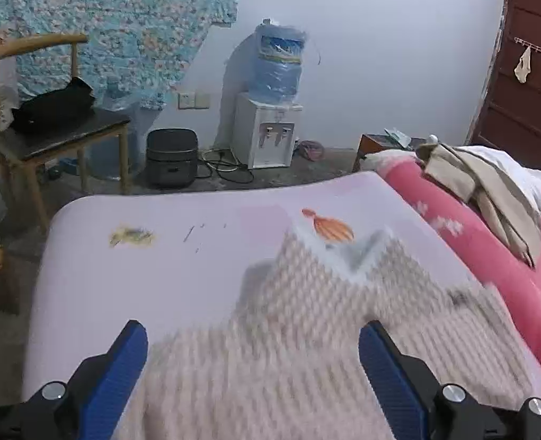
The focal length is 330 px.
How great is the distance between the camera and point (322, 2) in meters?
1.392

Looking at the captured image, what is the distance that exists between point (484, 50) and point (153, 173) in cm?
261.9

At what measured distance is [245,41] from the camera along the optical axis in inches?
55.71

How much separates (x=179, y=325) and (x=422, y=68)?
2.219m

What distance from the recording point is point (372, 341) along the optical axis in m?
0.096

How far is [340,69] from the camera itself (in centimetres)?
164.8

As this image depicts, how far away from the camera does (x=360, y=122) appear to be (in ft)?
6.291

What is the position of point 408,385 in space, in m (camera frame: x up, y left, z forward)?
(-0.042, -0.037, 0.072)

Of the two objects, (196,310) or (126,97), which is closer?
(196,310)

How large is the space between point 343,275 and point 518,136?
104.69 inches

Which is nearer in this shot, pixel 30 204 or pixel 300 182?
pixel 30 204

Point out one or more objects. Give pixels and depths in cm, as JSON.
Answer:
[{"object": "lilac sheet", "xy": [196, 226], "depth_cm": 41.8}]

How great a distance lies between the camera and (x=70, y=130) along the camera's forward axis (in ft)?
2.588

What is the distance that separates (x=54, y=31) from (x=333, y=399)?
5.097 feet

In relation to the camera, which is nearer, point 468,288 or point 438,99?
point 468,288

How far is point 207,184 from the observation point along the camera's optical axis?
1.444 metres

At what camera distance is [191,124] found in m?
1.588

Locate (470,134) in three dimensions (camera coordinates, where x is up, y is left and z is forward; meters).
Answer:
(0.785, -1.797, 2.451)
